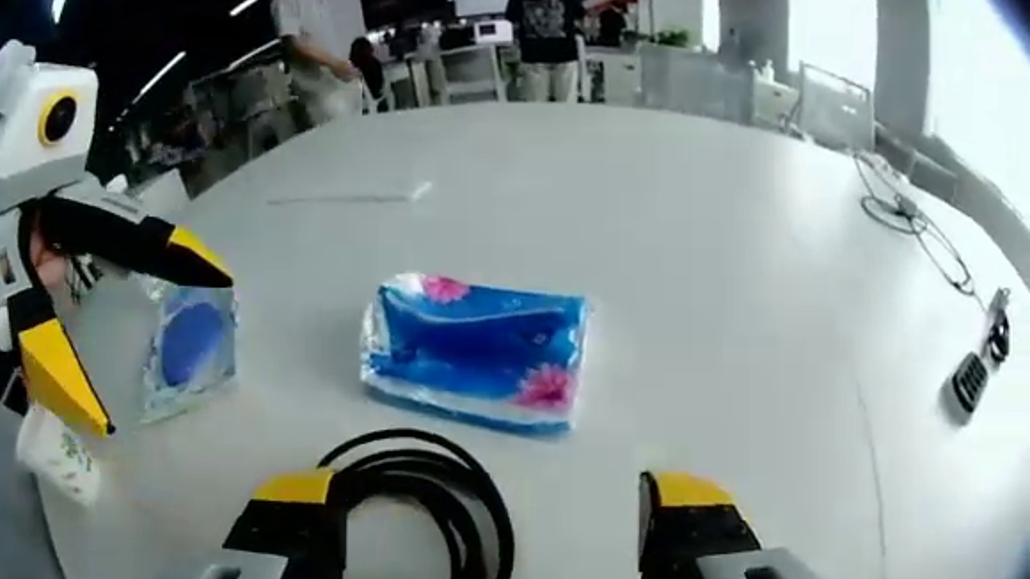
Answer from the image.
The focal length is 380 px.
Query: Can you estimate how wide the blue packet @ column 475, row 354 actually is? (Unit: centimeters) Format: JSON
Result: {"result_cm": 13.5}
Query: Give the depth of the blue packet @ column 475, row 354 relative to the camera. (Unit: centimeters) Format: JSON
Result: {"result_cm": 22.6}
